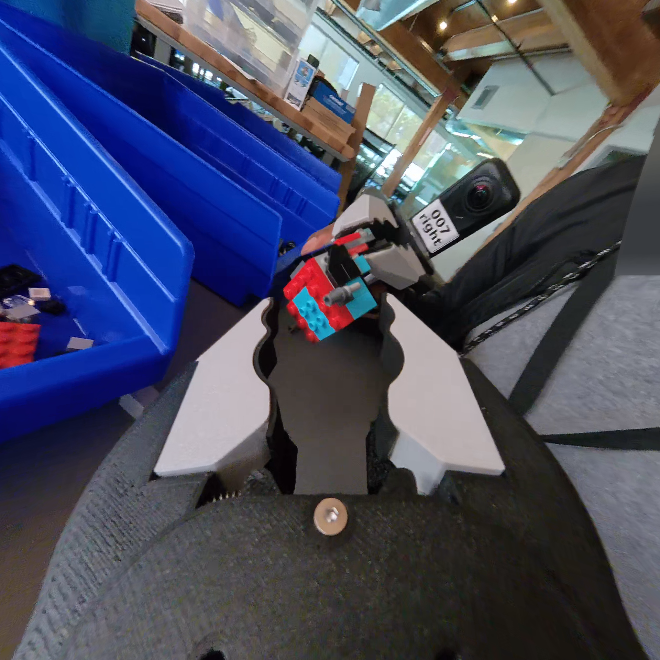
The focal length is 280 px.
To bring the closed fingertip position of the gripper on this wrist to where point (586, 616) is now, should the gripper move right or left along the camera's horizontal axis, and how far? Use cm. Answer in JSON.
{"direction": "right", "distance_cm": 3.9}

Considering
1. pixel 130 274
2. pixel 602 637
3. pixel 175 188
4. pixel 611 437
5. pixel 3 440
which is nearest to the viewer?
pixel 602 637

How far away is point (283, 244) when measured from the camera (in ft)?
1.332

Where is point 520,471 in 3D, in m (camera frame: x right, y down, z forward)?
(0.042, 0.031, 0.061)

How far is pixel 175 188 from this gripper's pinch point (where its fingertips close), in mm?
166

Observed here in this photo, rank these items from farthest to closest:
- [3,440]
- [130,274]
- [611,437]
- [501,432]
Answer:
[611,437] > [130,274] > [3,440] > [501,432]

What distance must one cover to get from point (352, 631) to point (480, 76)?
7278 millimetres

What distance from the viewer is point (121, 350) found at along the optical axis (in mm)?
124

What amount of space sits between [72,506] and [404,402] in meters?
0.149

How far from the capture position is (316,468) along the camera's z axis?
0.631 ft

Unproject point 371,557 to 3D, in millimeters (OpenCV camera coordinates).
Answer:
(7, 37, 45)

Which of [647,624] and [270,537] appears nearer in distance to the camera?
[270,537]

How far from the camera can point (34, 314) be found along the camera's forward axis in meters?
0.158

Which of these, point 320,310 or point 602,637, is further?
point 320,310

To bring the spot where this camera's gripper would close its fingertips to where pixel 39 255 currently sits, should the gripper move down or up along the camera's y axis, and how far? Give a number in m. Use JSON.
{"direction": "up", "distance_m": 0.032}

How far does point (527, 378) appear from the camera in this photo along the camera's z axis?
0.208m

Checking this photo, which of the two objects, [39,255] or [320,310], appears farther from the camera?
[39,255]

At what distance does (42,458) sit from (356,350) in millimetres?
258

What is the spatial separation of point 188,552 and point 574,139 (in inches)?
196.79

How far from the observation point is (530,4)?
11.072 ft

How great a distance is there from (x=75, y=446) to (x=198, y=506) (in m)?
0.126

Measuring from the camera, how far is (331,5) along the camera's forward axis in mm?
4962

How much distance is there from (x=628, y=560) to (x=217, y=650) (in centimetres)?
22.6

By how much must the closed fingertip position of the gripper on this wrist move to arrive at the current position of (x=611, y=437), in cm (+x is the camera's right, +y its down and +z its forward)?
(16.7, 8.0, 1.2)

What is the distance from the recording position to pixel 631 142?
9.369 feet

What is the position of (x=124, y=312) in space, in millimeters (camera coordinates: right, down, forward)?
(-107, -9, 144)

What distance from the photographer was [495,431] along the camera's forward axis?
70 millimetres
